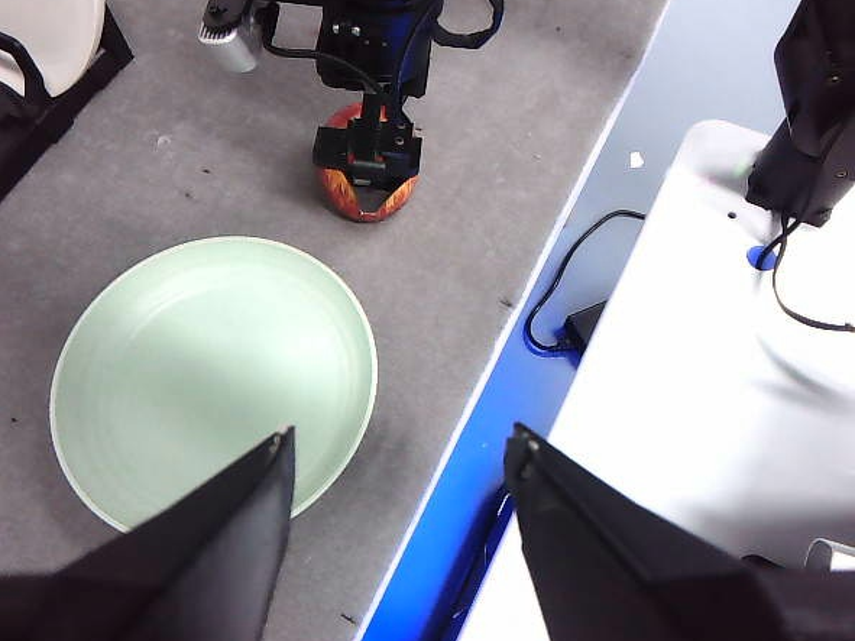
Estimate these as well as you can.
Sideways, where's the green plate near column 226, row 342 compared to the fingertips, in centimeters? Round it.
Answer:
12 centimeters to the left.
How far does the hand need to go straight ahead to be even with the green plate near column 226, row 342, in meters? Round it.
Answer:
Approx. 0.29 meters.
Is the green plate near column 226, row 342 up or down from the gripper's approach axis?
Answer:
Down.
